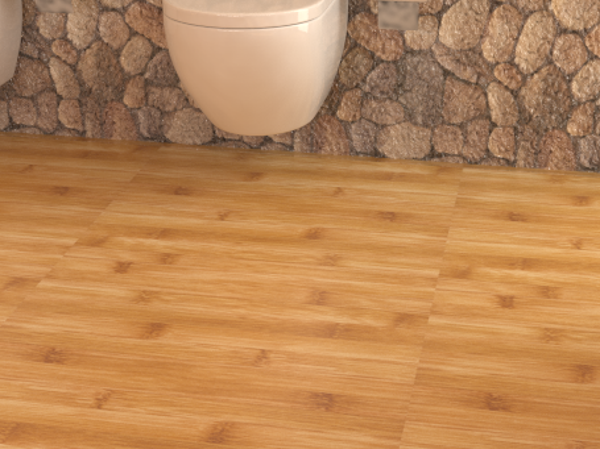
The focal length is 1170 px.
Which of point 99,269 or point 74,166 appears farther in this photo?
point 74,166

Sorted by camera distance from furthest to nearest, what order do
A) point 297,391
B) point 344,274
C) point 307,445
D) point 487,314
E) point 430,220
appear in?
point 430,220, point 344,274, point 487,314, point 297,391, point 307,445

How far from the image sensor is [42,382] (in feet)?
6.99

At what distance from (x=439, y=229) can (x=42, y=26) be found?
124 centimetres

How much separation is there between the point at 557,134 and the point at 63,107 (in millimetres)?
1341

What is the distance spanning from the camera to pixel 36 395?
2089 mm

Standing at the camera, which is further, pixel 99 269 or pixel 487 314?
pixel 99 269

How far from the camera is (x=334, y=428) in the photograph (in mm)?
1989

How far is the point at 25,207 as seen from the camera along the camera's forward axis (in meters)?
2.87

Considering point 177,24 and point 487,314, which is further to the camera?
point 177,24

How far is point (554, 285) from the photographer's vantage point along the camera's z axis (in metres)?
2.48

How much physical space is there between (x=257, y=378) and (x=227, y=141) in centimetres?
119

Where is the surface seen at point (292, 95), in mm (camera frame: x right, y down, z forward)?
(-18, -295, 2697)

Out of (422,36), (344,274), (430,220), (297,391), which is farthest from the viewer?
(422,36)

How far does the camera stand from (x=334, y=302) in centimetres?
241

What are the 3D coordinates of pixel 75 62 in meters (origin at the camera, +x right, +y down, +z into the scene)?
(-0.61, -0.44, 3.21)

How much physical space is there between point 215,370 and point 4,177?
1149 millimetres

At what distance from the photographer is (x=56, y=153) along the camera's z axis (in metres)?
3.21

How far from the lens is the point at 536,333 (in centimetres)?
229

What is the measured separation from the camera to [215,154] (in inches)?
126

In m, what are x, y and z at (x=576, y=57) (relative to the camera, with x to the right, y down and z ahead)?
(0.69, -0.41, 2.92)

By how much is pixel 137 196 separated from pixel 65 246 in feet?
1.05

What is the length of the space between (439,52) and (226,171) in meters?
0.63
